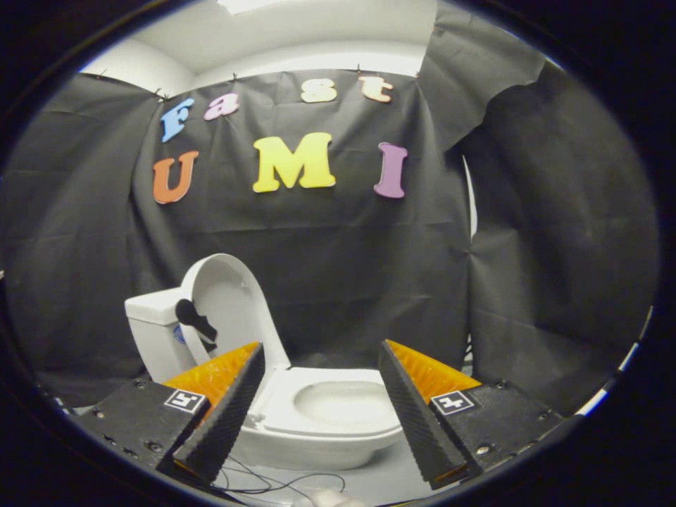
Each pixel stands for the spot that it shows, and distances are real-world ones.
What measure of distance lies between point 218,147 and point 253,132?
0.225 meters

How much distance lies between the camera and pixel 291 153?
102.0 centimetres

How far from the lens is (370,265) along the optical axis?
1.094m

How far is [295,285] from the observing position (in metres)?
1.093

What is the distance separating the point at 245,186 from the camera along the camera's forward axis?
3.452 ft

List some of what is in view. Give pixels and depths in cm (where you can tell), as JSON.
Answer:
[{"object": "lid", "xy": [229, 303]}, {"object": "tank", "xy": [152, 332], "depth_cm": 26.1}, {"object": "toilet", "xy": [327, 415], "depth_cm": 44.3}]

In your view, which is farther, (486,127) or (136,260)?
(136,260)

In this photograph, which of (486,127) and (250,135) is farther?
(250,135)

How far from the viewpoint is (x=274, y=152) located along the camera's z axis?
3.334 feet

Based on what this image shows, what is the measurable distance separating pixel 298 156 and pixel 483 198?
2.959ft

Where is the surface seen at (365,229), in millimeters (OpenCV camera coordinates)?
(130, -130, 1081)

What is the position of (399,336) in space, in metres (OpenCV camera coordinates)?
(0.325, 0.495, 1.078)

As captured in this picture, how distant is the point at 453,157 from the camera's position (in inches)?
37.83

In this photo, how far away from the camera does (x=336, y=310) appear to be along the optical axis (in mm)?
1104

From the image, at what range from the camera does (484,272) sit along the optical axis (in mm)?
868

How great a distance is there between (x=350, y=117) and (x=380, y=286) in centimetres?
103.7

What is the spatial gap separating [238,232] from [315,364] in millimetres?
912
